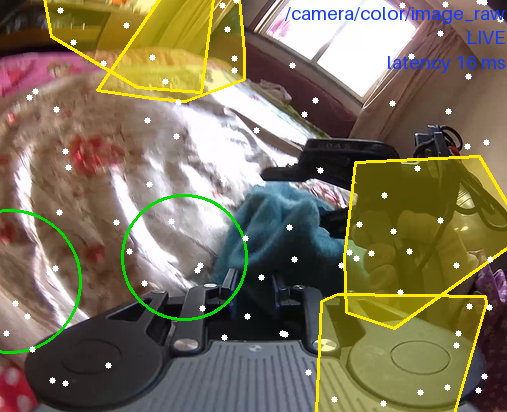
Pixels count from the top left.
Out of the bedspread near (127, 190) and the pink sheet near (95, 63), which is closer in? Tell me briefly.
Looks like the bedspread.
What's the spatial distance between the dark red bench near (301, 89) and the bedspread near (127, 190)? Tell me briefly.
My estimate is 208.3 centimeters.
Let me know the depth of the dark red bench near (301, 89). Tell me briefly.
I'd say 187.8 centimeters.
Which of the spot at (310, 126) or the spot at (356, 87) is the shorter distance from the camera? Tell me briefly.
The spot at (310, 126), I think.
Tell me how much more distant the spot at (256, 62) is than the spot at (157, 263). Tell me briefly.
Just about 161.8 centimeters.
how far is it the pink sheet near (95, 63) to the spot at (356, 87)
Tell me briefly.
235.0 centimeters or so.
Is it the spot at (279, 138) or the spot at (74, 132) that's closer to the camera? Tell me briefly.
It looks like the spot at (74, 132) is nearer.
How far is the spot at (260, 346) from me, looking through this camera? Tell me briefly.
Its depth is about 6.1 centimeters.
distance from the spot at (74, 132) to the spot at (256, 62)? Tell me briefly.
Looks like 206.7 centimeters.
